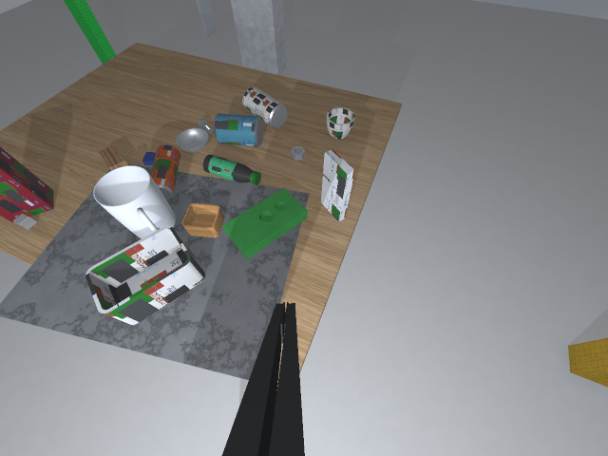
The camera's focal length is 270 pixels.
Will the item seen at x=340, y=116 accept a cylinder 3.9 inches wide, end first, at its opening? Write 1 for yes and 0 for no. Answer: 0
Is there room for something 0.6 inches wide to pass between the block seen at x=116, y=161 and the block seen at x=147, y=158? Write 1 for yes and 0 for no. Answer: 1
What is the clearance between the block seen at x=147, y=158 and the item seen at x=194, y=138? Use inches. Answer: 2.0 inches.
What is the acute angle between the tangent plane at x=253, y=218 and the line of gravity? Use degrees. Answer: 90°.
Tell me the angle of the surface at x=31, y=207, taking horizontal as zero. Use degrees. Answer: 90°.
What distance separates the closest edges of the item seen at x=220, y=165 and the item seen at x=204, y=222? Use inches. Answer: 3.4 inches.
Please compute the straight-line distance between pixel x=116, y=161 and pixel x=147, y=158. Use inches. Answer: 2.6 inches.
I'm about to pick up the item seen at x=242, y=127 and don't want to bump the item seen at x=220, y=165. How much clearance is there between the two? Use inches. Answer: 2.0 inches.
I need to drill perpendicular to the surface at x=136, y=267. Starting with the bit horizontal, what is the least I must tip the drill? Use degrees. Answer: 1°.
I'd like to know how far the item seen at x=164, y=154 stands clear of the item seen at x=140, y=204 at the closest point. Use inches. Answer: 0.5 inches.
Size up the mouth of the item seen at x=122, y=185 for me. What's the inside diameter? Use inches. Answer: 3.7 inches.
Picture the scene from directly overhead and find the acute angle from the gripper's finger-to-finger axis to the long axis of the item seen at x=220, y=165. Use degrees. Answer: 23°.
